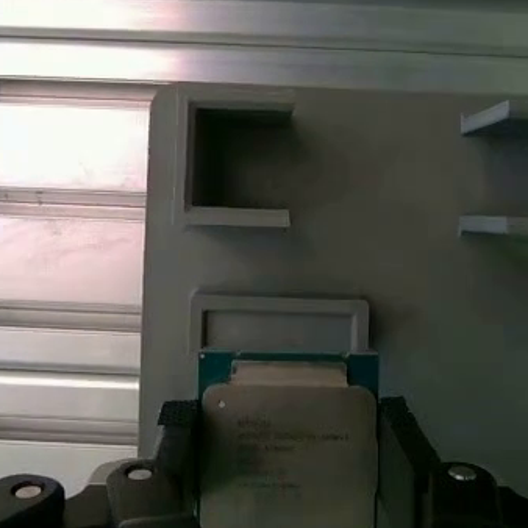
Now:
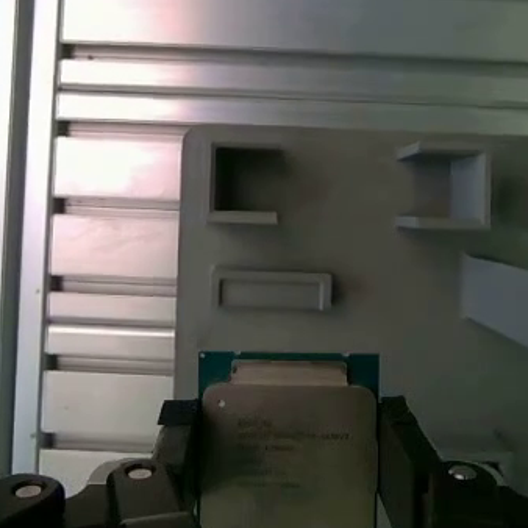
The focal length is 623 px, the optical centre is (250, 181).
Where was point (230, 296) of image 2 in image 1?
[219, 333]
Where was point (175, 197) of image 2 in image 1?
[141, 188]
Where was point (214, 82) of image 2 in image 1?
[197, 24]
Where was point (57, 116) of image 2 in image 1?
out of view
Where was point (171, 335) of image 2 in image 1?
[133, 386]
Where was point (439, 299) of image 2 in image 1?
[524, 336]
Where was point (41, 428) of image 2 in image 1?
out of view
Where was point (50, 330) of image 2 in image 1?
out of view
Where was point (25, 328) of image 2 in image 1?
out of view
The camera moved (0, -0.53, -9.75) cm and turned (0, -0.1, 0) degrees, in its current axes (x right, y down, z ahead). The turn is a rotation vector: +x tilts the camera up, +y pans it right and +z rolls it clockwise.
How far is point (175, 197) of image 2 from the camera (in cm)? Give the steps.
In image 1: (141, 188)
Lens distortion: small
Corrected for the turn = (141, 188) rotated by (0, 0.1, 0) degrees = (142, 188)
Parallax in x = 142 - 175 = -33 px
Pixels from centre = 142 - 250 = -108 px
Depth = (focal length * move right - pixels from centre * move ahead) / parallax = (623 * 0 - (-108) * (-9.75)) / (-33) = (0 - 1053) / (-33) = -1053 / (-33) = 31.9 cm
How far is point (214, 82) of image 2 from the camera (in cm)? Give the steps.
In image 1: (197, 24)
Lens distortion: small
Corrected for the turn = (197, 24) rotated by (0, 0.1, 0) degrees = (198, 24)
Parallax in y = 24 - 82 = -58 px
Pixels from centre = 24 - 181 = -157 px
Depth = (focal length * move down - pixels from centre * move ahead) / parallax = (623 * (-0.53) - (-157) * (-9.75)) / (-58) = (-330.19 - 1530.75) / (-58) = -1860.94 / (-58) = 32.1 cm
